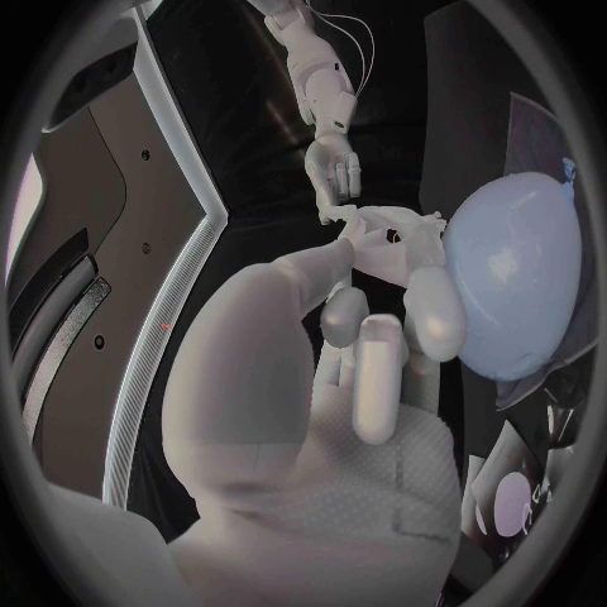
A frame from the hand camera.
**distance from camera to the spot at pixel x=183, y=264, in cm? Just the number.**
105.0

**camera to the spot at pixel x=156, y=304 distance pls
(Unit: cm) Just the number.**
88.9

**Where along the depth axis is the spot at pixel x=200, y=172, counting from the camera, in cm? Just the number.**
102.0

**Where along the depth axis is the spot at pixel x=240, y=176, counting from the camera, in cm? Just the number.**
108.5

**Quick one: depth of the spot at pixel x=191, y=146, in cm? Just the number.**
89.4

